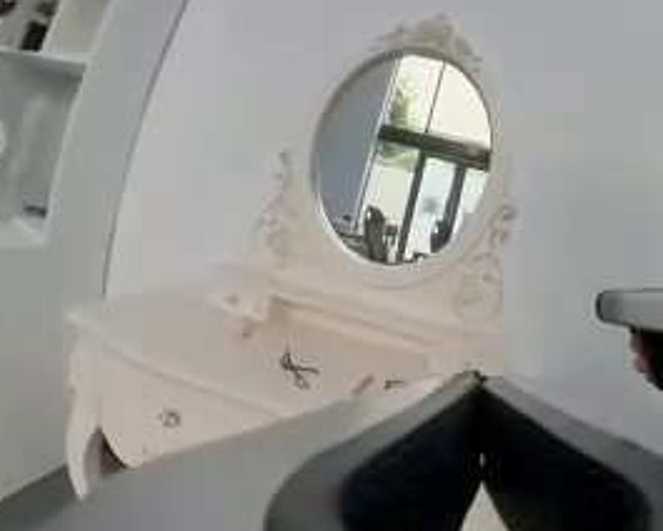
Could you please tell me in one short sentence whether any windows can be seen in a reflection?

Yes, tall windows can be seen in a reflection.

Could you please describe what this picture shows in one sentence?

A cream vanity table with an ornate oval mirror stands against a pale wall, with a few small items on its top and dark gripper parts in the foreground.

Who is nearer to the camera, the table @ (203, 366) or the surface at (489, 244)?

the table @ (203, 366)

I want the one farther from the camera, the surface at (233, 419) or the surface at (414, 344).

the surface at (414, 344)

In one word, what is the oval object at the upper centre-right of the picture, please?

Mirror

